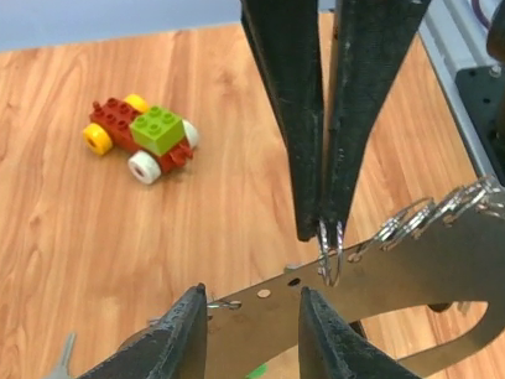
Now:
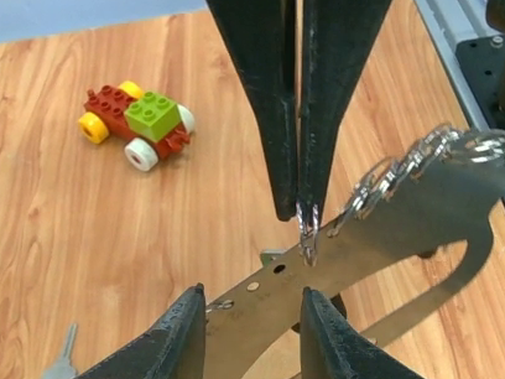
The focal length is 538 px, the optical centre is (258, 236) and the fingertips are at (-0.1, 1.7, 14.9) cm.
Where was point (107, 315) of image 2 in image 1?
[105, 325]
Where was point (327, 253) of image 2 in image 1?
[345, 277]
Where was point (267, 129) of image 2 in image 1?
[296, 142]
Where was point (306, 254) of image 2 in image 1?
[323, 273]
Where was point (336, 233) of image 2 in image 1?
[357, 259]
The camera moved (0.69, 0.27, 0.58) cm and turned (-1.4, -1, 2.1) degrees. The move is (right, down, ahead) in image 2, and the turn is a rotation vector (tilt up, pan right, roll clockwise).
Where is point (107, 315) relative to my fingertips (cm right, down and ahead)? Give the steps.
Match in image 1: (105, 325)
Lens distortion: small
Without the rotation = (105, 325) rotated by (1.4, 1, -2.1) degrees = (119, 316)
Shift in x = 119 - 107 = 12 px
Pixels from centre = 119 - 258 = -139 px
Depth = (focal length * move right - pixels from centre * move ahead) / shift = (538 * 0.69 - (-139) * 0.58) / 12 = (371.22 - (-80.62)) / 12 = 451.84 / 12 = 37.7 cm
Right of the camera = (x - centre x) * depth / focal length = (107 - 258) * 37.7 / 538 = -10.6 cm
Down from the camera = (y - centre y) * depth / focal length = (315 - 236) * 37.7 / 538 = 5.5 cm
From the fingertips = (right, down, depth) - fingertips = (-10.6, 5.5, 37.7) - (-0.1, 1.7, 14.9) = (-10.5, 3.8, 22.8) cm
Between the fingers? no
